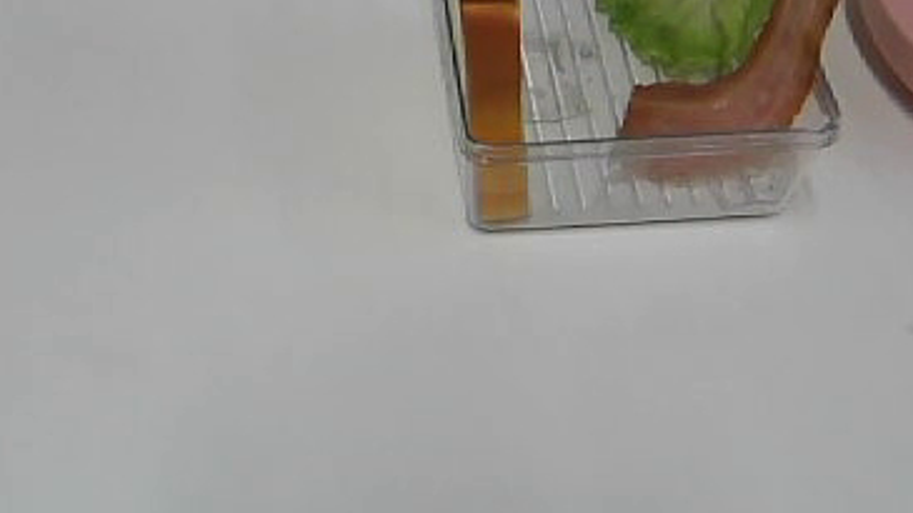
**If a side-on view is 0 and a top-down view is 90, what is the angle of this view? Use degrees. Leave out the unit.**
51

